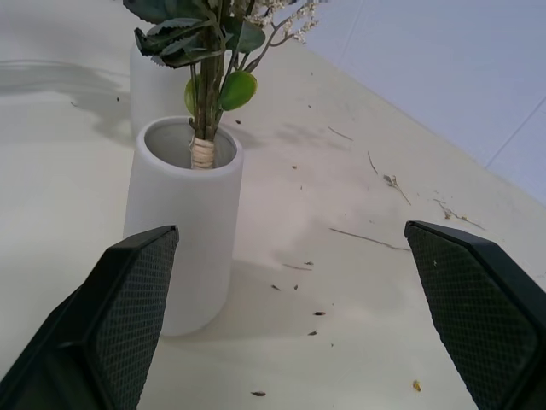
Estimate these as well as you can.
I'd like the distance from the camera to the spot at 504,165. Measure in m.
It's 0.598 meters away.
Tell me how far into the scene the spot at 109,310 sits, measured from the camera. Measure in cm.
6.1 centimeters from the camera.
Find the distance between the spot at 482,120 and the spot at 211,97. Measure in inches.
Just about 23.7 inches.
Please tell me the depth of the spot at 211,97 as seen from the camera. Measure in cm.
It's about 18.5 centimeters away.
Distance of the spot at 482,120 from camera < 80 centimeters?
yes
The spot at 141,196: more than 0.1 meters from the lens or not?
yes
